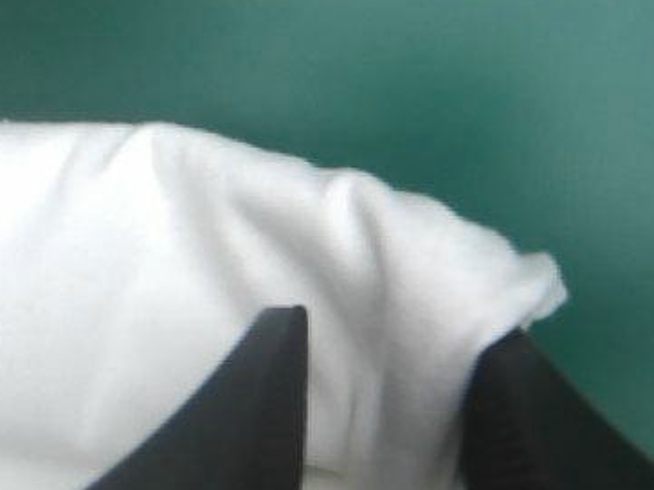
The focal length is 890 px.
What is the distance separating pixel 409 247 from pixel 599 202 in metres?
0.05

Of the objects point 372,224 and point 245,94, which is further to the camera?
point 245,94

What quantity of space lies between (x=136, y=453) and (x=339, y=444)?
0.05 metres

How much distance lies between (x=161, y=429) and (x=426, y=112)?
83mm

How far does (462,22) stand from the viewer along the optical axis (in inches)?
5.94

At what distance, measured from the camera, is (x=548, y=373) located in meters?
0.10

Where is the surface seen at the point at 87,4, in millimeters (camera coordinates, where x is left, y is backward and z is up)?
(43, -159, 43)

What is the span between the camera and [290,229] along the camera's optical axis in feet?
0.42

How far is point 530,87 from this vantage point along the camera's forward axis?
0.496ft

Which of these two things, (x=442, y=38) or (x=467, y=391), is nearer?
(x=467, y=391)

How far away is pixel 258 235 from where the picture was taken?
13.3 centimetres

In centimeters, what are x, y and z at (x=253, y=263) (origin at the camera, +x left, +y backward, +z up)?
(1.1, -13.5, -0.3)

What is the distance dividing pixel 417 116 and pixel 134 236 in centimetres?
5.2

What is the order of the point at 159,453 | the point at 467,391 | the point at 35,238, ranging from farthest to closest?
the point at 35,238, the point at 467,391, the point at 159,453

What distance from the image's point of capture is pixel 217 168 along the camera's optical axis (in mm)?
134

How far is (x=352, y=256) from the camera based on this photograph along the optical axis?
12.3 cm

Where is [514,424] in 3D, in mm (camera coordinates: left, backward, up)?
(-19, -91, -18)

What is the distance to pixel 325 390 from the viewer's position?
0.13 metres

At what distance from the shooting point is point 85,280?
0.15 m

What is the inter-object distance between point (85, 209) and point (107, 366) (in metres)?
0.03

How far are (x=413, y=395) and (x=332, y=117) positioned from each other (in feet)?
0.18

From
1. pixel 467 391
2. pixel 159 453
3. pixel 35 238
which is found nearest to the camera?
pixel 159 453
